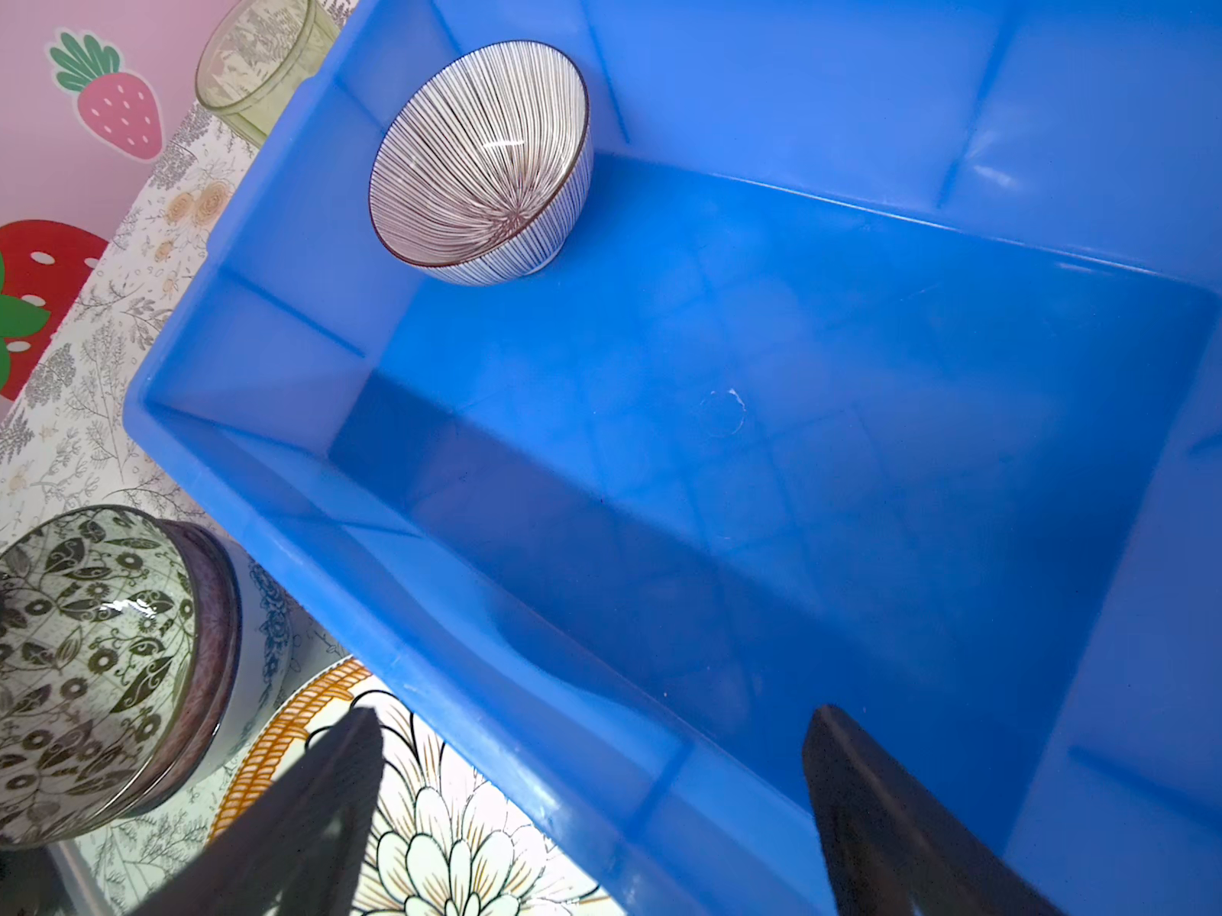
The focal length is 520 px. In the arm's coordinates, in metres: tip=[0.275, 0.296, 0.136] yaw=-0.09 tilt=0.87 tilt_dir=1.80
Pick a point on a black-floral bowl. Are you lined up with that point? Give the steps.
Black-floral bowl: at (59, 701)
Where the gripper would land if lowered vertically: (691, 688)
Offset right in the picture ≈ -0.287 m
Offset up in the picture ≈ -0.008 m
Picture right, in the arm's axes = (cos(yaw), sin(yaw)) = (cos(-0.09), sin(-0.09)) = (0.996, -0.090)
Picture up, in the arm's axes = (-sin(yaw), cos(yaw)) = (0.090, 0.996)
Move = offset right × picture right + offset up × picture up = -0.287 × (0.996, -0.090) + (-0.008) × (0.090, 0.996) = (-0.287, 0.018) m
New position = tip + move = (0.275, 0.296) + (-0.287, 0.018) = (-0.012, 0.314) m
Distance to move = √((-0.287)² + 0.018²) = 0.288 m
Lined up (within 0.02 m)? 0.288 ≥ 0.02, so no
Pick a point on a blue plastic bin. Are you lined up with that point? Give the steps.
Blue plastic bin: at (823, 449)
Where the gripper would land if lowered vertically: (691, 688)
Offset right in the picture ≈ 0.058 m
Offset up in the picture ≈ 0.083 m
Picture right, in the arm's axes = (cos(yaw), sin(yaw)) = (cos(-0.09), sin(-0.09)) = (0.996, -0.090)
Picture up, in the arm's axes = (-sin(yaw), cos(yaw)) = (0.090, 0.996)
Move = offset right × picture right + offset up × picture up = 0.058 × (0.996, -0.090) + 0.083 × (0.090, 0.996) = (0.065, 0.077) m
New position = tip + move = (0.275, 0.296) + (0.065, 0.077) = (0.340, 0.373) m
Distance to move = √(0.065² + 0.077²) = 0.101 m
Lined up (within 0.02 m)? 0.101 ≥ 0.02, so no
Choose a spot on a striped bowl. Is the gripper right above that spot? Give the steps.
Striped bowl: at (482, 169)
Where the gripper would land if lowered vertically: (691, 688)
Offset right in the picture ≈ -0.091 m
Offset up in the picture ≈ 0.241 m
Picture right, in the arm's axes = (cos(yaw), sin(yaw)) = (cos(-0.09), sin(-0.09)) = (0.996, -0.090)
Picture up, in the arm's axes = (-sin(yaw), cos(yaw)) = (0.090, 0.996)
Move = offset right × picture right + offset up × picture up = -0.091 × (0.996, -0.090) + 0.241 × (0.090, 0.996) = (-0.069, 0.248) m
New position = tip + move = (0.275, 0.296) + (-0.069, 0.248) = (0.206, 0.544) m
Distance to move = √((-0.069)² + 0.248²) = 0.257 m
Lined up (within 0.02 m)? 0.257 ≥ 0.02, so no
